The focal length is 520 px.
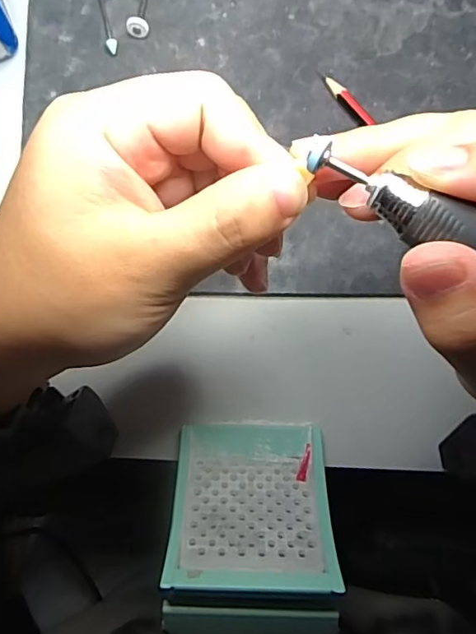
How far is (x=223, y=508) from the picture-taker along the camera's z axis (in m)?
0.25

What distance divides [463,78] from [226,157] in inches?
8.55

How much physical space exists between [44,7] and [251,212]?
250 millimetres

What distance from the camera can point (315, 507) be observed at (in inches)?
9.84

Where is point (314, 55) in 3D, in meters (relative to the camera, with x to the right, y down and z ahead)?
(0.045, -0.153, 0.301)

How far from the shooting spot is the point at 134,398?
27.7 cm

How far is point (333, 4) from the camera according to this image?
0.30 metres

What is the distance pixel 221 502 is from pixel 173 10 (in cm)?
27.9

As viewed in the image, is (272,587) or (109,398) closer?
(272,587)

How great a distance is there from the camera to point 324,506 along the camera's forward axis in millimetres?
249

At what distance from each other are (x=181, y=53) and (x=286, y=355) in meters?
0.19

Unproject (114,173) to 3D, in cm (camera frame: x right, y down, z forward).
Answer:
(-3.6, -4.2, 15.0)

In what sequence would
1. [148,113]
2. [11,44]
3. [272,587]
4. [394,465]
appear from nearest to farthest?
[148,113] → [272,587] → [394,465] → [11,44]

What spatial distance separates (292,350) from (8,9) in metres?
0.26

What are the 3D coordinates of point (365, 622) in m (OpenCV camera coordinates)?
(0.073, 0.177, 0.299)

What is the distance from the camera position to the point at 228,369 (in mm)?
288

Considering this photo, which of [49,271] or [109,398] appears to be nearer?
[49,271]

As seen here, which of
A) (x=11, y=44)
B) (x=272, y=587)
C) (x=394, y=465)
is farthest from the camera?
(x=11, y=44)

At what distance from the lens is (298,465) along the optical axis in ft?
0.89

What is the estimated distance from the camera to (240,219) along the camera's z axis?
14.5 centimetres

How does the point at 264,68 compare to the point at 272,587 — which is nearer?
the point at 272,587

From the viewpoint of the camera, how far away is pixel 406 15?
0.995ft
